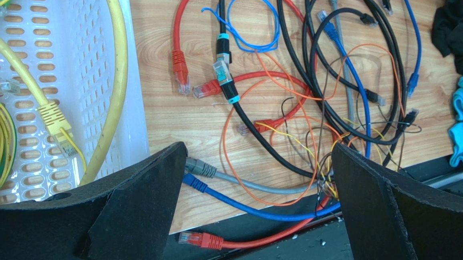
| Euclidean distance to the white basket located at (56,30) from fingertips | 19.6 cm |
